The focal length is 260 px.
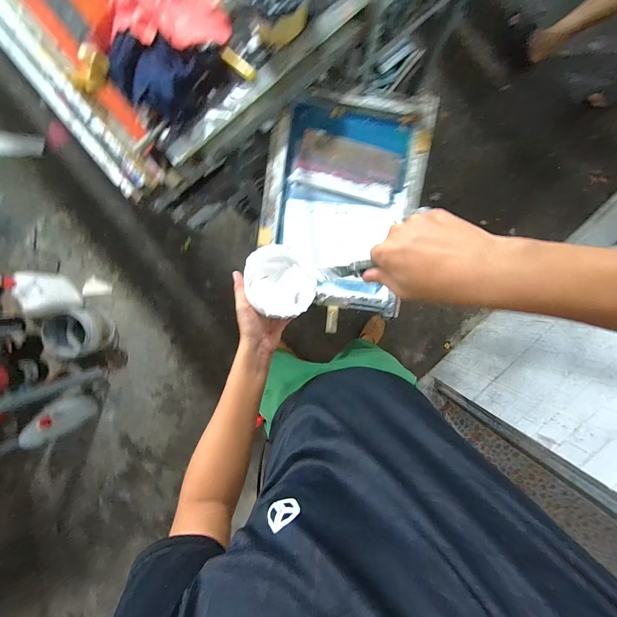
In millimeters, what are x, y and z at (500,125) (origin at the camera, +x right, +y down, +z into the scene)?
(1058, -1005, 1457)

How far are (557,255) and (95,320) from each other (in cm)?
167.5

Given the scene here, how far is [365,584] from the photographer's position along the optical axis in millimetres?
169

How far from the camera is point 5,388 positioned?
1.17 meters

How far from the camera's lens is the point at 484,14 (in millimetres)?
1488

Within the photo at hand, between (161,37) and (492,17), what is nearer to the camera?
(161,37)

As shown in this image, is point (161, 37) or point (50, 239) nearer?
point (161, 37)

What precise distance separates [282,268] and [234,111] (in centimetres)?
40.6

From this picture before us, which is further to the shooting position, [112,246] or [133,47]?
[112,246]

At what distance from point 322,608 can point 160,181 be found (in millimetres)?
730

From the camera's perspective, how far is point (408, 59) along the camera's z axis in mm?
1120

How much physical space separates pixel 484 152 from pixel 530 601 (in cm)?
198.3

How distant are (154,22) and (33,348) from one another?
149.4cm

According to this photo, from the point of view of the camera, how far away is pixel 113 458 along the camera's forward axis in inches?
57.92

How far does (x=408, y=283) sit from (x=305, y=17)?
2.202ft

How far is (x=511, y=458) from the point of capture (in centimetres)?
139.1

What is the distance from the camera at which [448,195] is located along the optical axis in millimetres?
1702

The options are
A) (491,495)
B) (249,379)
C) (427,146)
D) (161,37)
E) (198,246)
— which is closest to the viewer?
(491,495)

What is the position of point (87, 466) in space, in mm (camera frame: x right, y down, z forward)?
(-1190, 851, 1428)

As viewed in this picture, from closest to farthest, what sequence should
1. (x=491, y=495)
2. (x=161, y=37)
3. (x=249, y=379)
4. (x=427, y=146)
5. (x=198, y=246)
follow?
(x=491, y=495) → (x=249, y=379) → (x=161, y=37) → (x=427, y=146) → (x=198, y=246)

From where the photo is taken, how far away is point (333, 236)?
28.29 inches

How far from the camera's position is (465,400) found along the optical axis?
1055 millimetres

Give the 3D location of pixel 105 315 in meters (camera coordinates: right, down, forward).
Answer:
(-1.097, 0.035, 1.430)
